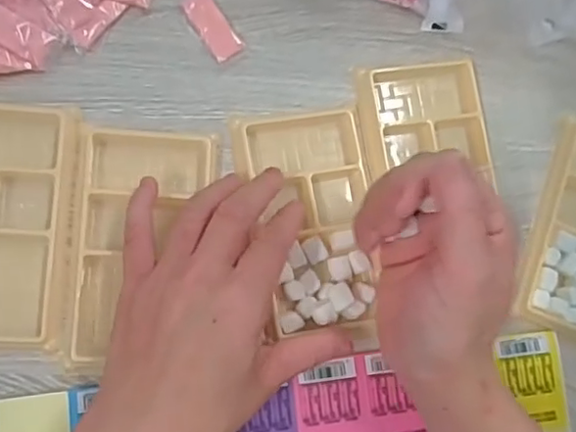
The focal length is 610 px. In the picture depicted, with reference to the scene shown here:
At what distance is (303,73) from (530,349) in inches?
8.49

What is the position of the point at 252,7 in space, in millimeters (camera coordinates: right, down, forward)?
(-23, -130, 382)

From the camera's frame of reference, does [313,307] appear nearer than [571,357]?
Yes

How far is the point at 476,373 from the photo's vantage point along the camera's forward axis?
27.3 centimetres

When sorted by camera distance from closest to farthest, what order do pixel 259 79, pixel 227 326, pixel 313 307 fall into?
1. pixel 227 326
2. pixel 313 307
3. pixel 259 79

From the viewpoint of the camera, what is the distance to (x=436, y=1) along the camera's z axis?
15.53 inches

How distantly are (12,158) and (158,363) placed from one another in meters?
0.151

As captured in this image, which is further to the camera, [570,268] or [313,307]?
[570,268]

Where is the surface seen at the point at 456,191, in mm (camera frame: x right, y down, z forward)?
(71, -10, 260)

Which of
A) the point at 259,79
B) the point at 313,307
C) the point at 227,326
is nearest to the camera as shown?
the point at 227,326

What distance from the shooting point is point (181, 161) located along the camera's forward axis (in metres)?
0.354

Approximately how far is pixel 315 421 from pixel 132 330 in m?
0.123

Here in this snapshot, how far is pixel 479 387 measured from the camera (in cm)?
27.5

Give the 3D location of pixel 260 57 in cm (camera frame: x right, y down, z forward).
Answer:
(-1.7, -9.7, 37.5)

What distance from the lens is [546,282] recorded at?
374mm

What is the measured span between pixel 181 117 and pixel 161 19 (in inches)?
2.41

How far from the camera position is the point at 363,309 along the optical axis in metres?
0.344

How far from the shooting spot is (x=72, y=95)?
34.7cm

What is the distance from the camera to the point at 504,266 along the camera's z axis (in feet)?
0.904

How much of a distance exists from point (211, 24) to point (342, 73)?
0.086m

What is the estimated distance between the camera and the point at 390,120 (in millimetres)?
375

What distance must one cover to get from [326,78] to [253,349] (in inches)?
7.28
